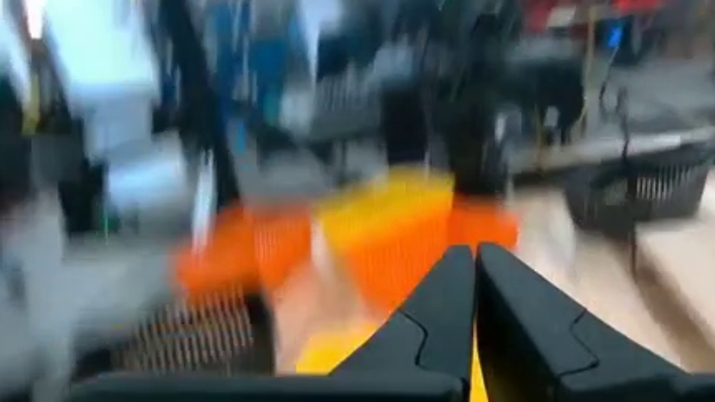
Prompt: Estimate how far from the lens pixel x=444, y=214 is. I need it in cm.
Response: around 61.5 cm

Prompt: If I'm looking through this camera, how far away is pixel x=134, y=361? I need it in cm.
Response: around 50.3 cm

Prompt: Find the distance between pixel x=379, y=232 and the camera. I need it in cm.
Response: around 57.7 cm

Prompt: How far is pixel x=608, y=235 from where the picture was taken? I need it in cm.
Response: around 55.3 cm

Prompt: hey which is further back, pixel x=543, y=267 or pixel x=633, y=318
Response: pixel x=543, y=267

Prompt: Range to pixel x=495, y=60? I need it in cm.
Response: around 59.4 cm

